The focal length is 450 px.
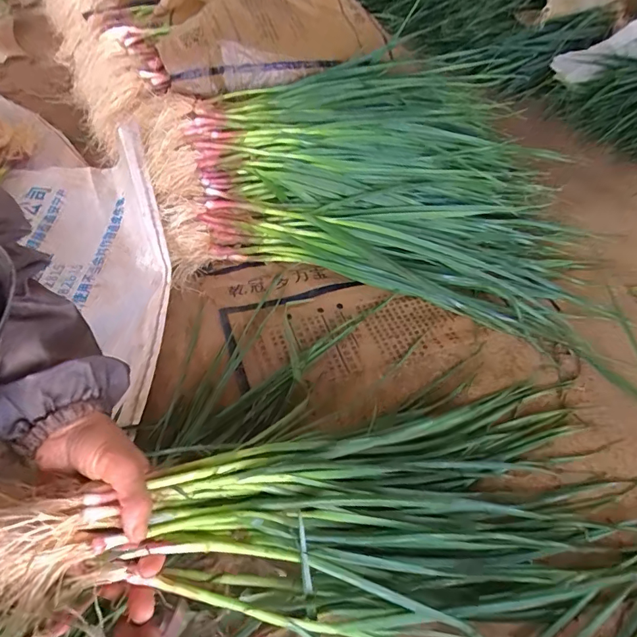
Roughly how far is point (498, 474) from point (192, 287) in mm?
475

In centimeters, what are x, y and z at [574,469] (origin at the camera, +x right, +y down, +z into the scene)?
(29.9, 17.7, 52.2)

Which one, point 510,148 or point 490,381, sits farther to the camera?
point 510,148

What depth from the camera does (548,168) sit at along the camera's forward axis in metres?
0.838

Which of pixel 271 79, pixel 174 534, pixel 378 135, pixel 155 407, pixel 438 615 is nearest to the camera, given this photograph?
pixel 174 534

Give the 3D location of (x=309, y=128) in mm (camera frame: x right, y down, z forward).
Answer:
(-14, -307, 723)

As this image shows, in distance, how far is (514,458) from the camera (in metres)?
0.520

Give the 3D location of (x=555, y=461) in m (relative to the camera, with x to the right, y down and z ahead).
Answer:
(0.280, 0.169, 0.528)

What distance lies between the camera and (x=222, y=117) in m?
0.729

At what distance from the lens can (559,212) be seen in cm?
81.5

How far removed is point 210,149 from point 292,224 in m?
0.172

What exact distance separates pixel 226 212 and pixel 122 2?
820 mm

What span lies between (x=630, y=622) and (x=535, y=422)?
0.687ft

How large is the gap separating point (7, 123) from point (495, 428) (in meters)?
1.083

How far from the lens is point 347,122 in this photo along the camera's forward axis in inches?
28.87

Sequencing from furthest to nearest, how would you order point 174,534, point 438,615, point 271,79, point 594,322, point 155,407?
1. point 271,79
2. point 594,322
3. point 155,407
4. point 438,615
5. point 174,534

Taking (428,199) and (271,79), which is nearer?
(428,199)

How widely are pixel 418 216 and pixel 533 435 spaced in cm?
37.6

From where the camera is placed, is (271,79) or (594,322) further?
(271,79)

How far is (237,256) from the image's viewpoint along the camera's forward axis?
2.300ft

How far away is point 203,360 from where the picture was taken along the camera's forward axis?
0.593 metres

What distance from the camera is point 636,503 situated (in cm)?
50.1

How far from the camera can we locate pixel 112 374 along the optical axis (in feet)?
1.240
